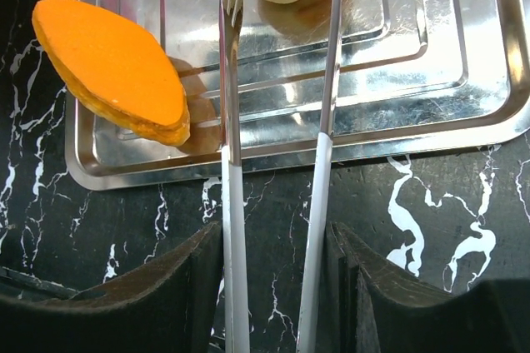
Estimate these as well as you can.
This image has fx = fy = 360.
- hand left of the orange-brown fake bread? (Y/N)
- N
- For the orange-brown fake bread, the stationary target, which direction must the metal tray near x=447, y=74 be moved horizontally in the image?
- left
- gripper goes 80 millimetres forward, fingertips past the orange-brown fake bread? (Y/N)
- N
